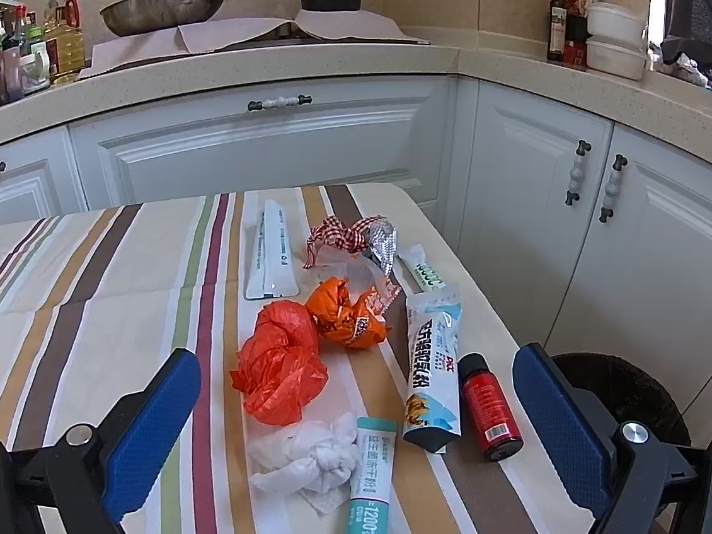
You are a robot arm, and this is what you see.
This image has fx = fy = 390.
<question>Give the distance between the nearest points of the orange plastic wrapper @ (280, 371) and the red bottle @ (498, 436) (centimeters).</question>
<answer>8</answer>
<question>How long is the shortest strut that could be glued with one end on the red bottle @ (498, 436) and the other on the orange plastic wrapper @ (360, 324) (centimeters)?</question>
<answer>5</answer>
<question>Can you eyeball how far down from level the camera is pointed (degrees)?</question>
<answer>35</answer>
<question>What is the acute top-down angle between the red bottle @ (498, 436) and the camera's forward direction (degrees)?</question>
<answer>10</answer>
